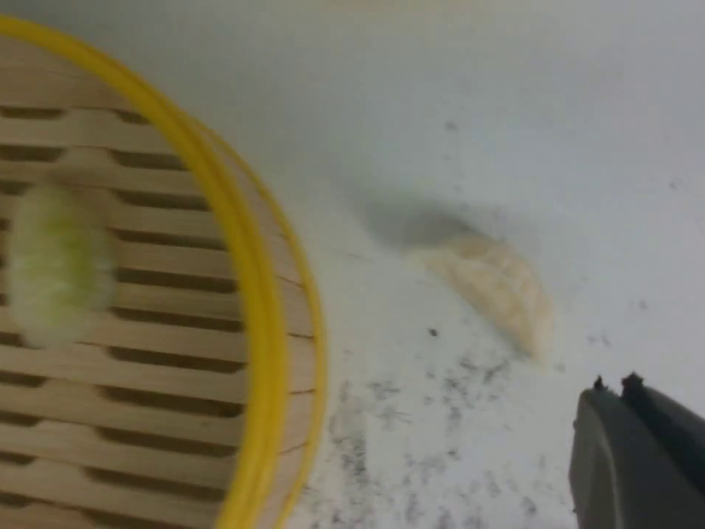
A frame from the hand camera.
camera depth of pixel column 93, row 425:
23 cm
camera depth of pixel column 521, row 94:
25 cm
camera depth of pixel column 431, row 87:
25 cm
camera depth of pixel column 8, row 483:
24 cm
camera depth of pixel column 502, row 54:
25 cm
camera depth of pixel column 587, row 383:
23 cm
